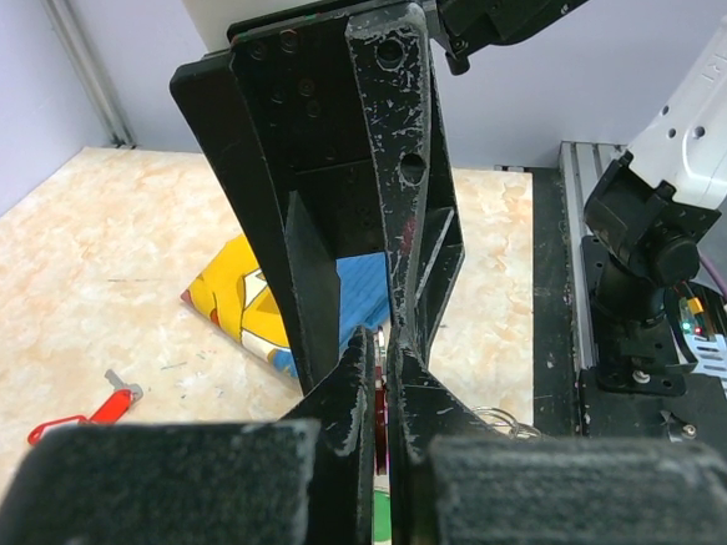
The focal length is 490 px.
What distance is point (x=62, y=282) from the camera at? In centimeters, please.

About 56.8 cm from the camera.

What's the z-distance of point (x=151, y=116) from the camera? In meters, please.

0.827 m.

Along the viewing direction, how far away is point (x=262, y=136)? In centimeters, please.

Somewhere near 15.5 cm.

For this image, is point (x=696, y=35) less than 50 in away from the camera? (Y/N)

Y

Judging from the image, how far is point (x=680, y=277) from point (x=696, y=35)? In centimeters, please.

About 37.3 cm apart.

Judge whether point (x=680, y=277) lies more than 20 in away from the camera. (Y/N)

N

